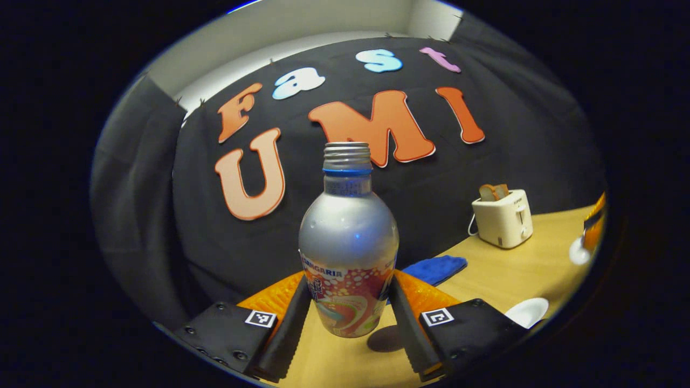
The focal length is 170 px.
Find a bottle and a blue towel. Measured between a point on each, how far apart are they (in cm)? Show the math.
Bottle: pixel (348, 228), depth ≈ 8.5 cm
Blue towel: pixel (432, 270), depth ≈ 43.9 cm
Gap in the image plane ≈ 36.4 cm
Depth gap = 43.9 - 8.5 = 35.4 cm
Distance = sqrt(gap in the image plane^2 + depth gap^2) = sqrt(36.4^2 + 35.4^2) = 50.8 cm
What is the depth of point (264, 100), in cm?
64.5
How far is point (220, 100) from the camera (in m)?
0.682
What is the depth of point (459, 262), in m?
0.394
